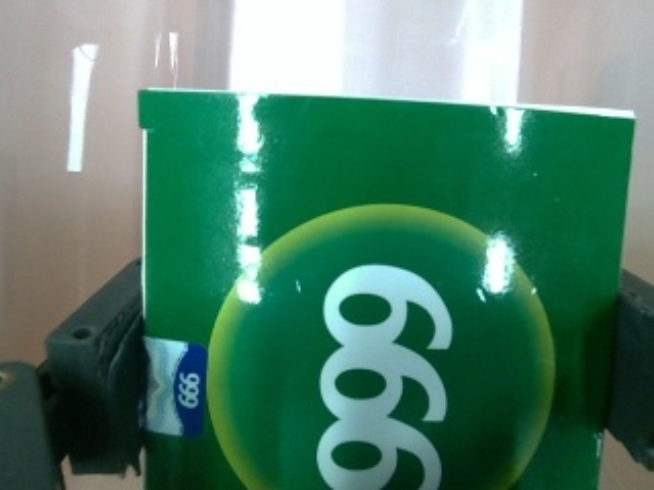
Estimate the extra distance from the camera to point (334, 84) compared with the green box near (385, 307). [cm] -> 12.9 centimeters
Guess how far point (19, 164) is from the lens. [cm] -> 20.0 centimeters
Camera-to-point (577, 290) range in cm? -> 7.3 centimeters
Point (563, 397) and point (612, 84): which of them is farther from the lens? -> point (612, 84)
If I'm looking through this camera, how far away is point (223, 323) in cm? -> 7.3 centimeters
From the camera, how far is point (595, 331) in cm? -> 7.4 centimeters
Estimate the distance that separates the green box near (385, 307) and point (19, 164). [cm] -> 20.4 centimeters
